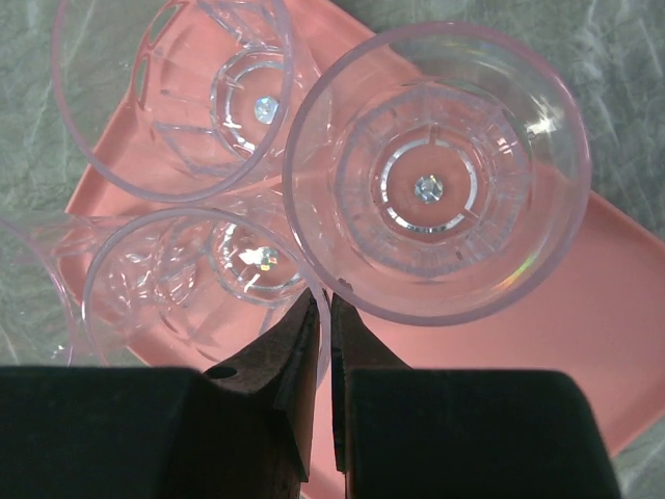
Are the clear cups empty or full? They look empty.
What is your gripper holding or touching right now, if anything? My jaws are closed together at the rim of a clear plastic cup and seem to be pinching it or touching it.
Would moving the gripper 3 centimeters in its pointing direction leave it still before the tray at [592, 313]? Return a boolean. False
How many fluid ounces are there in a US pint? There are 16 US fluid ounces in a US pint.
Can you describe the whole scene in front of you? I'm looking down at several clear plastic cups grouped on and around a pink tray, which rests on a mottled grey-green surface. The black jaws of my gripper come in from the bottom of the view, next to the cups. The lower right part of the tray is bare.
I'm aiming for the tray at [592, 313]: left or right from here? Right
